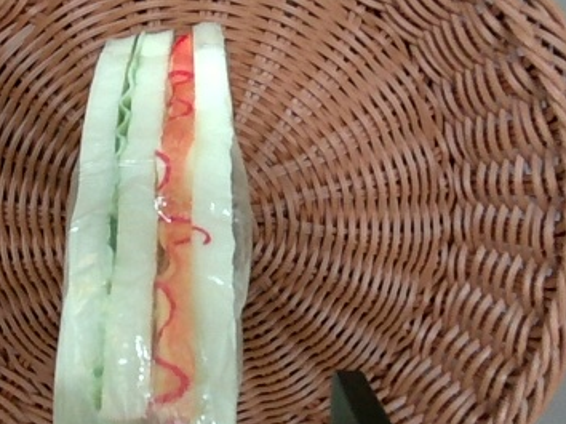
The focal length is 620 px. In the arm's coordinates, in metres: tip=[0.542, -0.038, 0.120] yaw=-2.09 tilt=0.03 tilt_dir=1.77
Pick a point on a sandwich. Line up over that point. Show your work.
Sandwich: pixel (151, 269)
Where the gripper would land: (153, 379)
Gap right in the picture ≈ -0.001 m
Gap up in the picture ≈ 0.025 m
Picture right, in the arm's axes = (cos(yaw), sin(yaw)) = (cos(-2.09), sin(-2.09)) = (-0.496, -0.868)
Picture up, in the arm's axes = (-sin(yaw), cos(yaw)) = (0.868, -0.496)
Move = gap right × picture right + gap up × picture up = -0.001 × (-0.496, -0.868) + 0.025 × (0.868, -0.496) = (0.022, -0.012) m
New position = tip + move = (0.542, -0.038) + (0.022, -0.012) = (0.564, -0.050) m
Length of the move = √(0.022² + (-0.012)²) = 0.025 m
Lined up before moving (within 0.02 m)? 0.025 ≥ 0.02, so no
